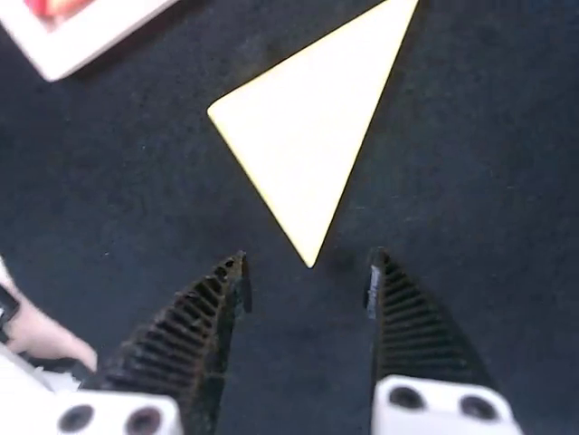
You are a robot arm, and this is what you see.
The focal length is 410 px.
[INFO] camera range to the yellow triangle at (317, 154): 14.1 cm
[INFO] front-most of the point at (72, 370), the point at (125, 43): The point at (125, 43)
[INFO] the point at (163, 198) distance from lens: 15.7 cm
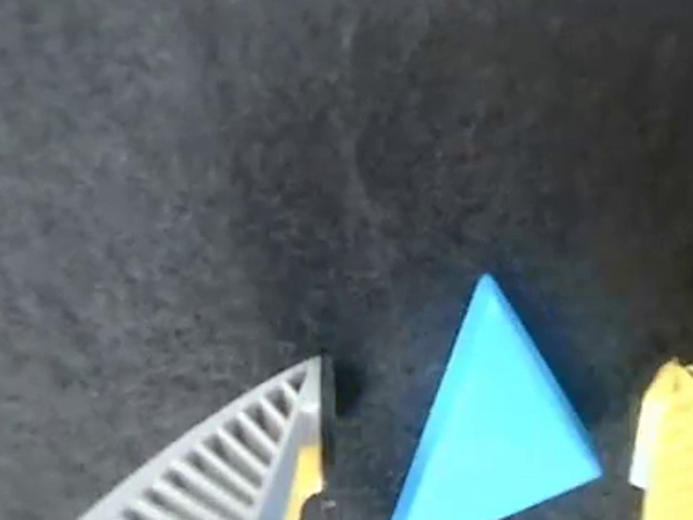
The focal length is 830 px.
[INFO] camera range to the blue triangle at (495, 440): 10.3 cm
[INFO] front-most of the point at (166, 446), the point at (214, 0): The point at (214, 0)
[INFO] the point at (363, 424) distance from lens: 10.6 cm
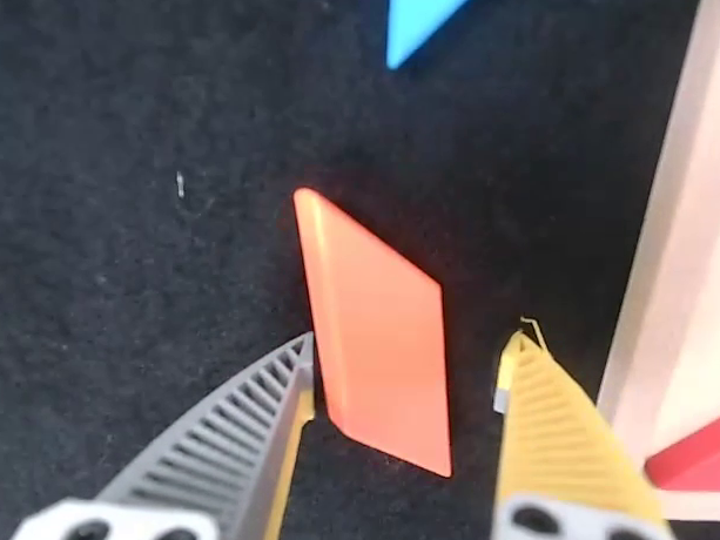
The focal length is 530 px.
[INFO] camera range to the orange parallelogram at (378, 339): 10.5 cm
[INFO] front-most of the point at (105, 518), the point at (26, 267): The point at (105, 518)
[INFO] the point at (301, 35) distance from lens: 8.6 cm
